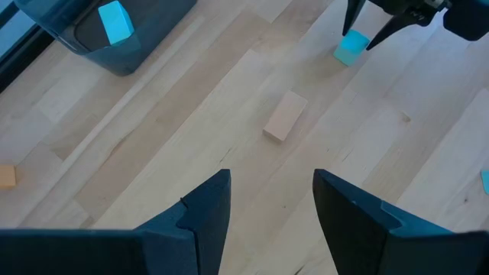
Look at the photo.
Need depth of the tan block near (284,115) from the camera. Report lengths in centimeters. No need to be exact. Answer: About 31 cm.
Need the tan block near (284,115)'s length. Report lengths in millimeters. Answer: About 65 mm.
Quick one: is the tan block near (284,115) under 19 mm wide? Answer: No.
